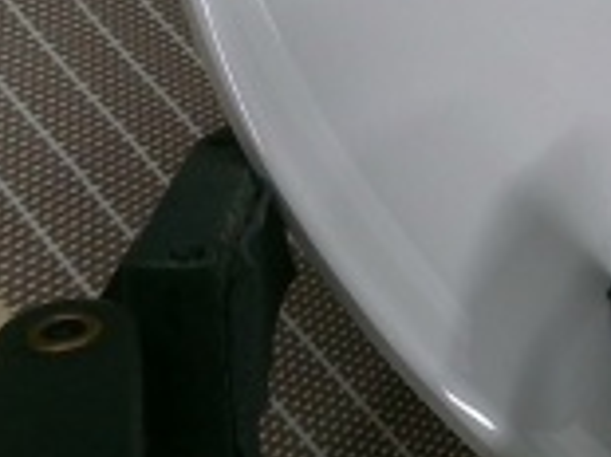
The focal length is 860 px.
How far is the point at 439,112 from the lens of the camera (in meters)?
0.098

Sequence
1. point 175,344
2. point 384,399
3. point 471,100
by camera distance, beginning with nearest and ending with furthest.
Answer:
point 175,344 < point 471,100 < point 384,399

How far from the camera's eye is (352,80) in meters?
0.094

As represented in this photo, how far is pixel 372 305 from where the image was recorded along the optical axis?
8.2cm

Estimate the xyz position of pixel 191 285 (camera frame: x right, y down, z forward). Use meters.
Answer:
(-0.009, 0.005, 0.072)

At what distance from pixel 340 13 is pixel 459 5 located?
0.019 meters

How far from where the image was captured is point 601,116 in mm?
112

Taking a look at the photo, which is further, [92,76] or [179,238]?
[92,76]

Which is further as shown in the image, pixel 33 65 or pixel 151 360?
pixel 33 65

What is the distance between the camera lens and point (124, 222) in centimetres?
16.8

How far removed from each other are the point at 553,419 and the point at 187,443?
3.5 cm

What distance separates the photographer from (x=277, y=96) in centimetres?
8.7

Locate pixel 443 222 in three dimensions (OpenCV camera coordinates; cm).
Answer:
(1.5, -0.1, 9.3)

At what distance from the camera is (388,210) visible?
0.090m

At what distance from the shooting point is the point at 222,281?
0.072 metres

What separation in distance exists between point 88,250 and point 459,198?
0.292 feet

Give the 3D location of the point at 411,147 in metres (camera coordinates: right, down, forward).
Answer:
(0.012, -0.009, 0.094)

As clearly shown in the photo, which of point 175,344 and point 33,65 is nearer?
point 175,344

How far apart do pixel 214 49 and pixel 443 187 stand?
0.096 feet

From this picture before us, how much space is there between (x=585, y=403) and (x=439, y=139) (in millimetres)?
32

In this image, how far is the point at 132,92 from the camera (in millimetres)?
182

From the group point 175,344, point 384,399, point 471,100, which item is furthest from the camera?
point 384,399
